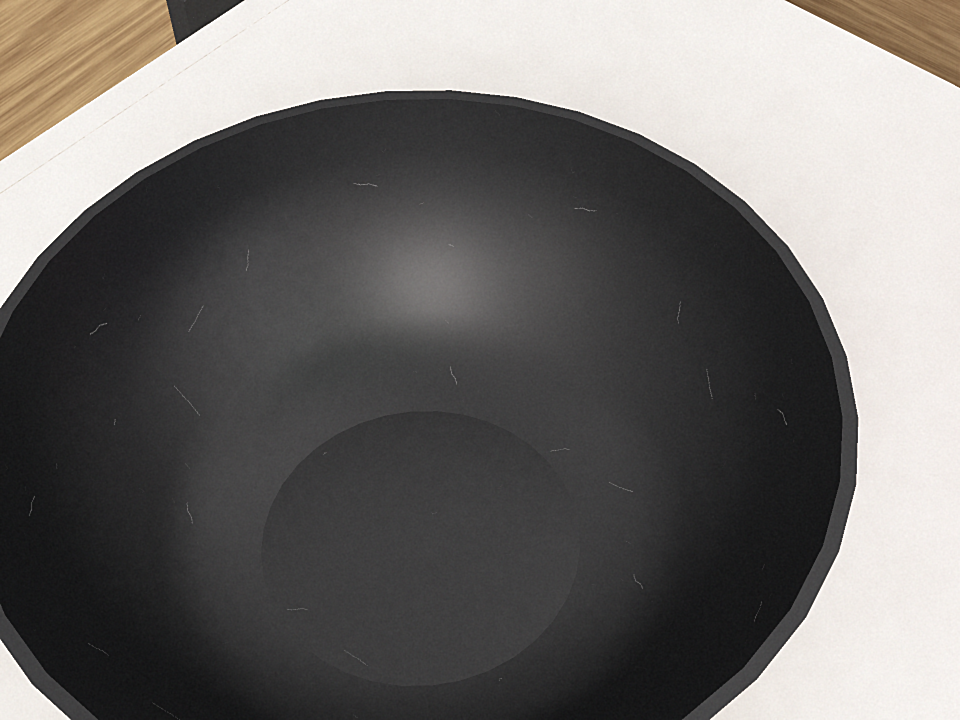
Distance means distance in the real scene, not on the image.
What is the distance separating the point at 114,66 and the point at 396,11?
77.0 cm

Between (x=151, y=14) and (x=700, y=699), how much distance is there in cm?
101.2

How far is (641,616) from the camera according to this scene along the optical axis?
0.32 m

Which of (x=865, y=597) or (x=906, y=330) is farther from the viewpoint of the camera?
(x=906, y=330)

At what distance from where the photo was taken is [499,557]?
0.34 metres

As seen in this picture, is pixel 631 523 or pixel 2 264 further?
pixel 2 264

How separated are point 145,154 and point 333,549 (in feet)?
0.48

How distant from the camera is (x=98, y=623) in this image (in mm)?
300

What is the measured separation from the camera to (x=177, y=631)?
316 millimetres

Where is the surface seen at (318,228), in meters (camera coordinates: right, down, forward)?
(-0.039, -0.031, 0.360)

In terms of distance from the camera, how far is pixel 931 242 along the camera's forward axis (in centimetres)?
39.7

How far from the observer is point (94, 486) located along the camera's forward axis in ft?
1.06

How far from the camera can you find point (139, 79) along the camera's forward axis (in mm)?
443

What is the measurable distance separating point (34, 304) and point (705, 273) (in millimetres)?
145

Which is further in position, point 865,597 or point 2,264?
point 2,264

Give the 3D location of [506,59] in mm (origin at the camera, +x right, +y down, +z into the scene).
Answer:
(8, -89, 445)

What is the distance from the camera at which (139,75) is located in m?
0.44
